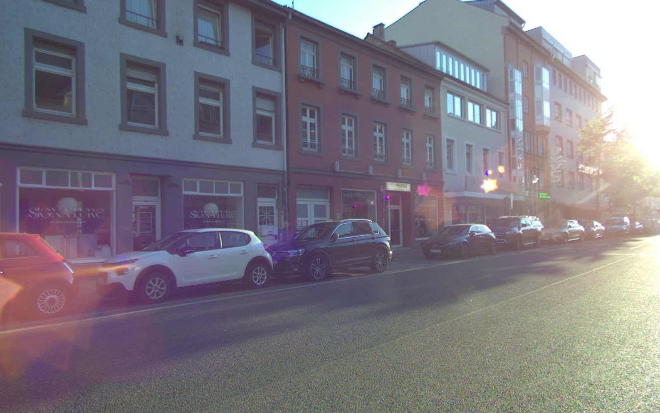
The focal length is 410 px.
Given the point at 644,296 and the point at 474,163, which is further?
the point at 474,163

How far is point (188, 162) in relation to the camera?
13.3 meters

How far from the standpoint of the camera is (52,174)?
10.7 m

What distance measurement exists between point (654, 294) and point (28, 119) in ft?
47.8

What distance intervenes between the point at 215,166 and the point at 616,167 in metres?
34.5

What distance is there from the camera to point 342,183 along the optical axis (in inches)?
731

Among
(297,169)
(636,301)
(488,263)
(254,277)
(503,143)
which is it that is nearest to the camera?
(636,301)

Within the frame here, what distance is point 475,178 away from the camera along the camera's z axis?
2512cm

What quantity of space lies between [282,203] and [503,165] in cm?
2348

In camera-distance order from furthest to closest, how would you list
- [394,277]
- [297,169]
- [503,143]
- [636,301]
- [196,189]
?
[503,143] → [297,169] → [196,189] → [394,277] → [636,301]

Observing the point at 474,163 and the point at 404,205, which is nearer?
the point at 404,205

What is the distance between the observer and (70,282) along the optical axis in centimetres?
725

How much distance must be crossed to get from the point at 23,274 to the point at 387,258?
9465 millimetres

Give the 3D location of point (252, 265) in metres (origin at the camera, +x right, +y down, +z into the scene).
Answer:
(-1.86, 1.37, 9.81)

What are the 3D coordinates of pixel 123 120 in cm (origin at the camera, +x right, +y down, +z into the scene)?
(-605, -244, 1194)

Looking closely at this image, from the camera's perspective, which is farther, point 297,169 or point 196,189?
point 297,169

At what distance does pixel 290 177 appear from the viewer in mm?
16297

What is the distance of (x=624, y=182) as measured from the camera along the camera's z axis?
3478 cm

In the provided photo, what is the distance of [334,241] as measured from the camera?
11.5 m

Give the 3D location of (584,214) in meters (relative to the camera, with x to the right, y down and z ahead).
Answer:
(27.28, 0.88, 45.67)

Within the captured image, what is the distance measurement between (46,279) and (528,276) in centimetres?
1083

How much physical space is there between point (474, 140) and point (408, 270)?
1746 centimetres

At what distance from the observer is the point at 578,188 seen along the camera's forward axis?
1736 inches
